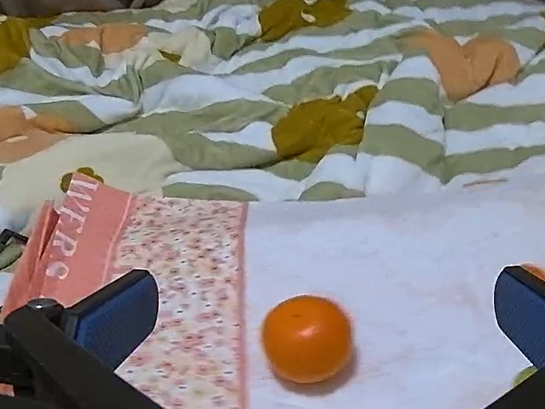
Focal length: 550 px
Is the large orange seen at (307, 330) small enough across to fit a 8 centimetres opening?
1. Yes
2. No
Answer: 1
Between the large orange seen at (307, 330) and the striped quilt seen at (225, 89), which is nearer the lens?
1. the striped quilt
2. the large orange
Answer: 2
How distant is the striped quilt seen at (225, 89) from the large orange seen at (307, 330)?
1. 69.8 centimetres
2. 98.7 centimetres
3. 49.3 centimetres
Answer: 1
